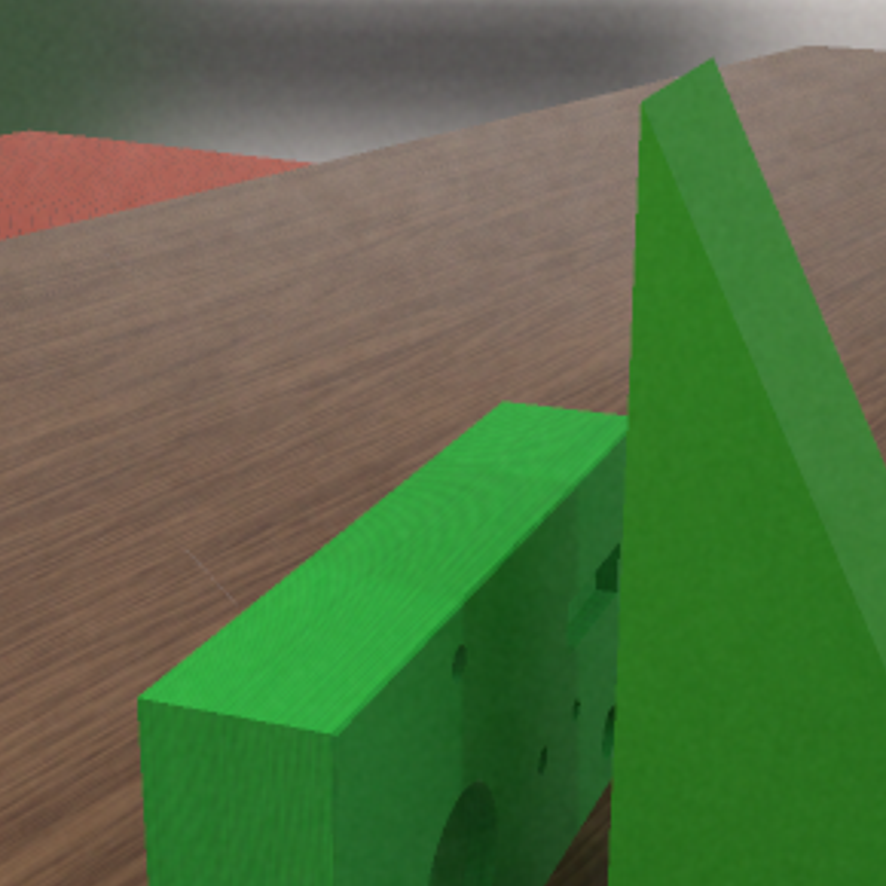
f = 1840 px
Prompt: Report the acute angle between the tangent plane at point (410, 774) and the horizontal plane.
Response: approximately 90°

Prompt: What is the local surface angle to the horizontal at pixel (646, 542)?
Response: approximately 90°

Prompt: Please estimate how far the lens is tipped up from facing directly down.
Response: approximately 72°

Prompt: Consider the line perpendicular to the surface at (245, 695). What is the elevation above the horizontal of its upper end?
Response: approximately 90°

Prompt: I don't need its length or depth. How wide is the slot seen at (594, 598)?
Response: approximately 10 millimetres

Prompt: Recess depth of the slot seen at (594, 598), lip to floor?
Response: approximately 4 millimetres

